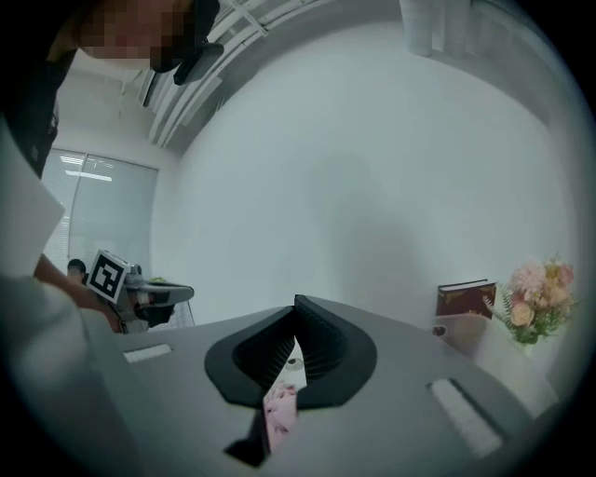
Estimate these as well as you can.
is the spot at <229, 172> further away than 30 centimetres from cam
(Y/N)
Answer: Y.
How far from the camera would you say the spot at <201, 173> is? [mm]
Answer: 1043 millimetres.
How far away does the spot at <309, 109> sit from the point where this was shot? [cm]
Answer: 52.3 centimetres.
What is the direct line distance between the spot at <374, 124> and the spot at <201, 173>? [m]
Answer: 1.302 metres.
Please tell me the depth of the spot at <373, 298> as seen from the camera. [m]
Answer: 0.376 metres.
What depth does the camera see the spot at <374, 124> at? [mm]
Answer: 386 millimetres.
